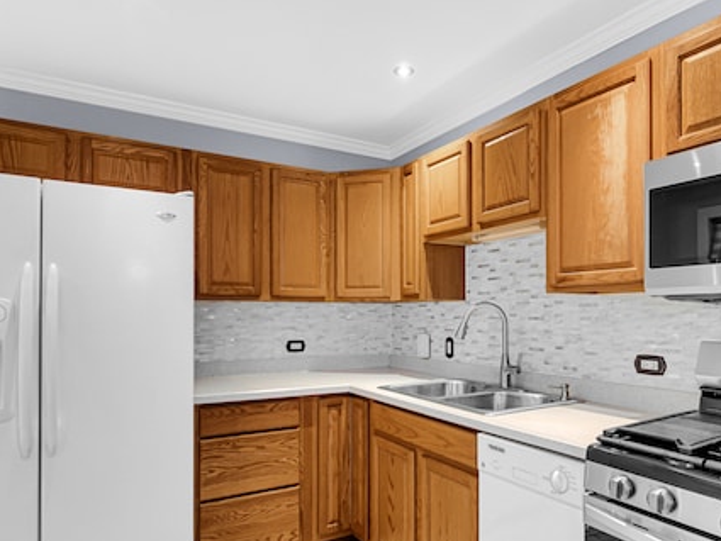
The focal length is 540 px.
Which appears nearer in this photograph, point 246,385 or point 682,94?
point 682,94

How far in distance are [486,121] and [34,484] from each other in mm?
2628

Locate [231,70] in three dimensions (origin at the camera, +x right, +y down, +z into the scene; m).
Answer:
(-0.60, -0.94, 2.74)

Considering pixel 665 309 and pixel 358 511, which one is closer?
pixel 665 309

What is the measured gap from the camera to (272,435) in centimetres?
261

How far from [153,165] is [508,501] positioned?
7.57ft

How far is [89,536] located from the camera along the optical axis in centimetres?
204

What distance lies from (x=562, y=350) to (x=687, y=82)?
1199 millimetres

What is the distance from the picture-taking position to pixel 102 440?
2090 mm

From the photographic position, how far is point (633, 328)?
2.04 meters

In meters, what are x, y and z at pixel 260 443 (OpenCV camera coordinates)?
(-0.48, 0.84, 2.58)

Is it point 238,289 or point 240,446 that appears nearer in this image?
point 240,446

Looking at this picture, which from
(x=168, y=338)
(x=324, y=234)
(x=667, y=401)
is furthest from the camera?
(x=324, y=234)

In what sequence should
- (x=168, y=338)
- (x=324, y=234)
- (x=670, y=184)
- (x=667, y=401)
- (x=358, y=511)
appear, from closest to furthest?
(x=670, y=184), (x=667, y=401), (x=168, y=338), (x=358, y=511), (x=324, y=234)

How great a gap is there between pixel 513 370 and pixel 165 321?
1605 mm

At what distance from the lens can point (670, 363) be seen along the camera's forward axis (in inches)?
74.1

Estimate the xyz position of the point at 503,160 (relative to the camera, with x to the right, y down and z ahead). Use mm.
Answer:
(625, -471, 2348)

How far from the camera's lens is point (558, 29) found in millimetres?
2264

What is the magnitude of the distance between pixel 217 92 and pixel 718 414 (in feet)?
8.86

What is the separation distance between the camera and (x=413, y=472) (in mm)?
2268

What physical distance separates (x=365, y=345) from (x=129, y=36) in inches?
84.8

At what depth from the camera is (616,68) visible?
6.04 feet

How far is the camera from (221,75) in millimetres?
2791
